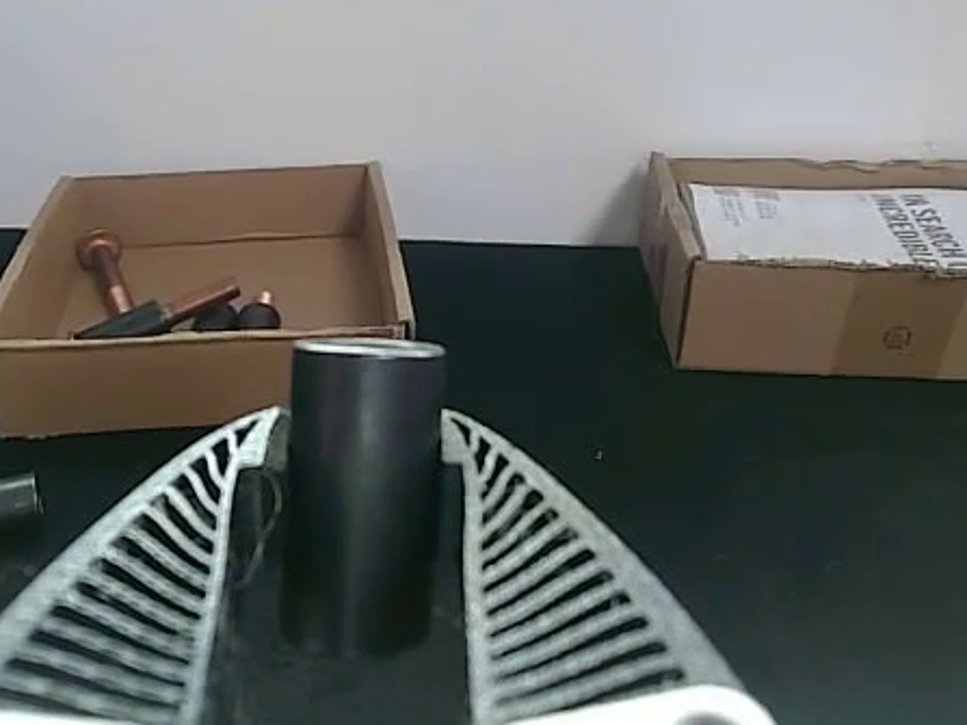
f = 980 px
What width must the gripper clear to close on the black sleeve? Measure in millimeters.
19
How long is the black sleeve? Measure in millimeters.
38
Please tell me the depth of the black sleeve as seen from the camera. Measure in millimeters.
119
